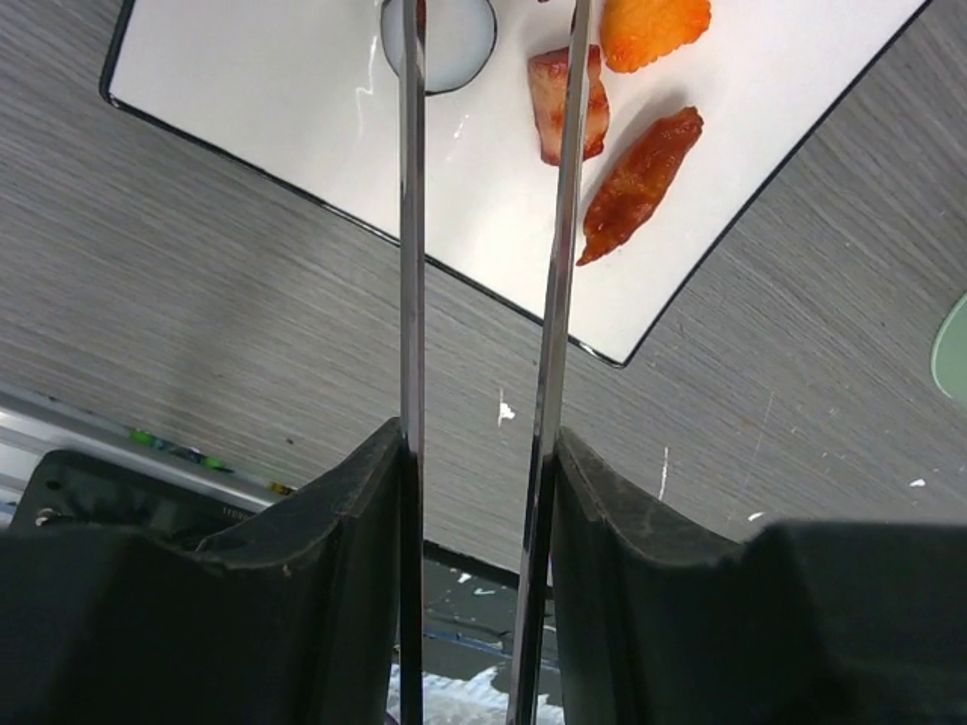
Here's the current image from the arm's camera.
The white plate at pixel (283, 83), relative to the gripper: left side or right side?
left
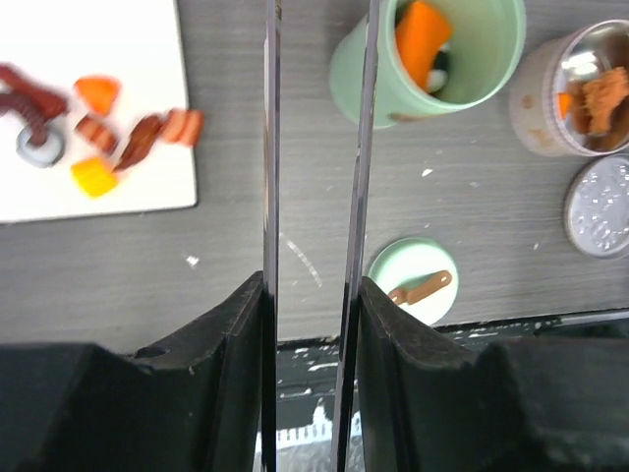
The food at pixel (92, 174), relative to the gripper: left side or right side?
left
